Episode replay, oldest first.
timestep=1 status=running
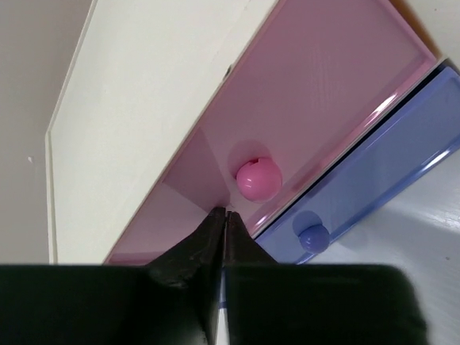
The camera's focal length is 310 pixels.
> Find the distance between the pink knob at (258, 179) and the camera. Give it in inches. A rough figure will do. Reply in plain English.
The depth of the pink knob at (258, 179) is 5 in.
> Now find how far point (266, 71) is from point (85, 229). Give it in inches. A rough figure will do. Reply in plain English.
Between point (85, 229) and point (266, 71), the distance is 5 in.
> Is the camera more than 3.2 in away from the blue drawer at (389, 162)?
yes
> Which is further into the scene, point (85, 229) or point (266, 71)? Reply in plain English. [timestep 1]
Out of point (85, 229) and point (266, 71), the one further from the camera is point (85, 229).
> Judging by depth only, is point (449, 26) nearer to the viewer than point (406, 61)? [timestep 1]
no
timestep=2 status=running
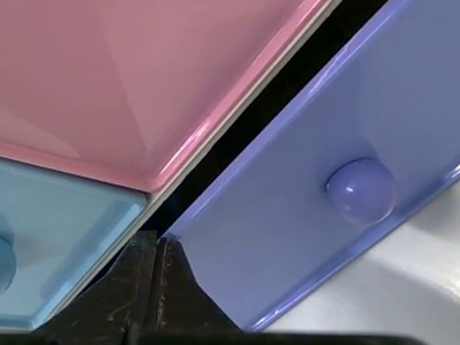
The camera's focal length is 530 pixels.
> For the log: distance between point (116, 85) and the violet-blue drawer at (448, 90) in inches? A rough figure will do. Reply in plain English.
The violet-blue drawer at (448, 90) lies at a distance from point (116, 85) of about 3 in.
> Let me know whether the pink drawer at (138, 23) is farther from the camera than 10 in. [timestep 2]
no
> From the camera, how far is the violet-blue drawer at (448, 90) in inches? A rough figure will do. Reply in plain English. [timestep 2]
The violet-blue drawer at (448, 90) is at a depth of 6 in.
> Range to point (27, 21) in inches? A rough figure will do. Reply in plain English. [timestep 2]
The image puts point (27, 21) at a depth of 4 in.
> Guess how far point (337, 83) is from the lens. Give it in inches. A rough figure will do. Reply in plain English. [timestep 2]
Point (337, 83) appears at a camera distance of 5 in.
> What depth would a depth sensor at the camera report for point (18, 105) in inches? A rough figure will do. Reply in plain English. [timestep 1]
Looking through the camera, point (18, 105) is about 11 in away.
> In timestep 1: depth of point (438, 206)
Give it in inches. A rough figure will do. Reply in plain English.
Seen from the camera, point (438, 206) lies at a depth of 7 in.
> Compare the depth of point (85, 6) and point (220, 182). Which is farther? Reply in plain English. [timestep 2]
When point (85, 6) and point (220, 182) are compared by camera distance, the farther is point (220, 182).
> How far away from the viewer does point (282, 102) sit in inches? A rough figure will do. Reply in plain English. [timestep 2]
The z-distance from the camera to point (282, 102) is 5 in.
